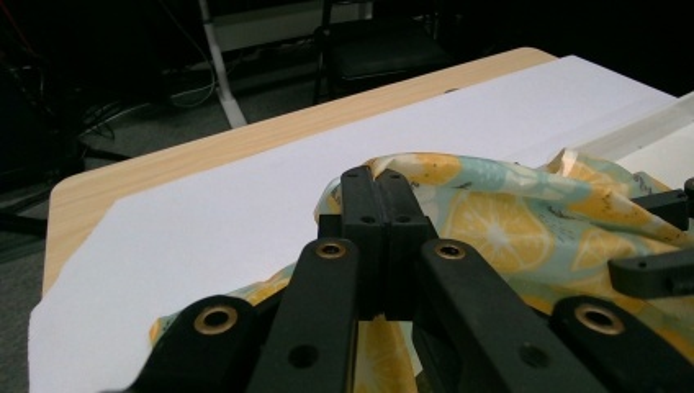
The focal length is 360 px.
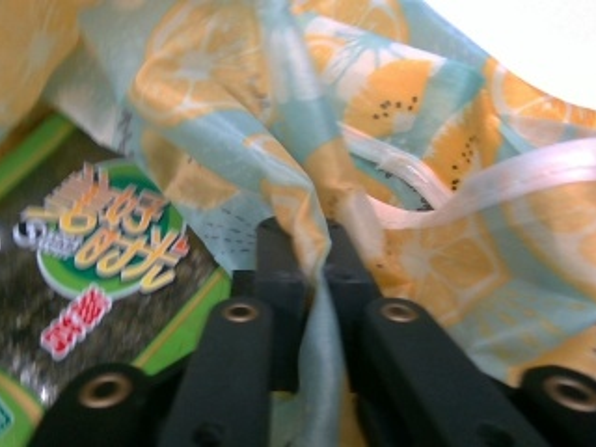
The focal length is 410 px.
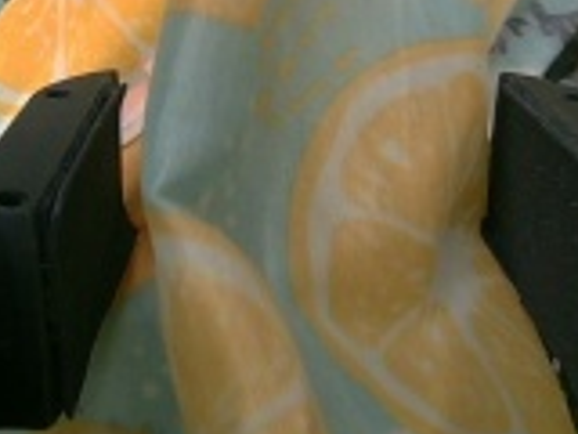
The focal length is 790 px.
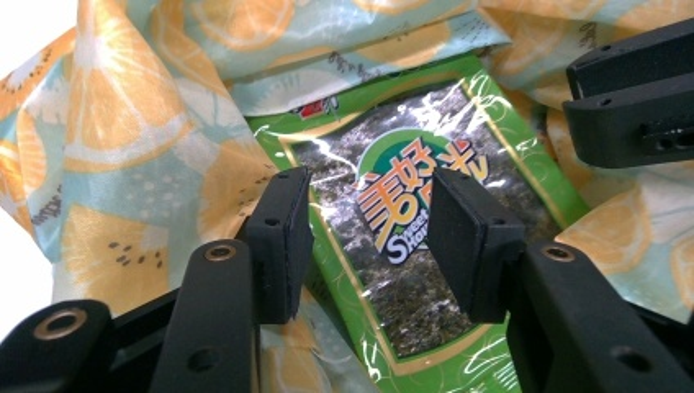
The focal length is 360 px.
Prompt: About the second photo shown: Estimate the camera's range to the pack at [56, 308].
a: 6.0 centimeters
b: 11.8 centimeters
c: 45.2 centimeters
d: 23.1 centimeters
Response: b

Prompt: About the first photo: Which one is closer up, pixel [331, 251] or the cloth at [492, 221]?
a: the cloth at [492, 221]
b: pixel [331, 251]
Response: b

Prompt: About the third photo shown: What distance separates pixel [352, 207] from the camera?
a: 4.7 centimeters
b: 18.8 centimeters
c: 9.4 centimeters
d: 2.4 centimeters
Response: c

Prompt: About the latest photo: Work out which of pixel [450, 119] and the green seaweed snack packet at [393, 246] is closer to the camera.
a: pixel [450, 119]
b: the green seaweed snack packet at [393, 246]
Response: b

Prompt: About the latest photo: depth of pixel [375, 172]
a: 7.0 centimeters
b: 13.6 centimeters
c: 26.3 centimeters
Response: b

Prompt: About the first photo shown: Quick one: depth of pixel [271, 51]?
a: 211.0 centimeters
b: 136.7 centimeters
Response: a

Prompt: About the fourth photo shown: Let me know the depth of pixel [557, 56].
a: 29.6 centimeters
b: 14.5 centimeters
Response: b

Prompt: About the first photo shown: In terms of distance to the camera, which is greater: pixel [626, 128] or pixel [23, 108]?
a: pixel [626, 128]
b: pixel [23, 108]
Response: b

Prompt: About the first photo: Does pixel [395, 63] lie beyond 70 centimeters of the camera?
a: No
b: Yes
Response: b

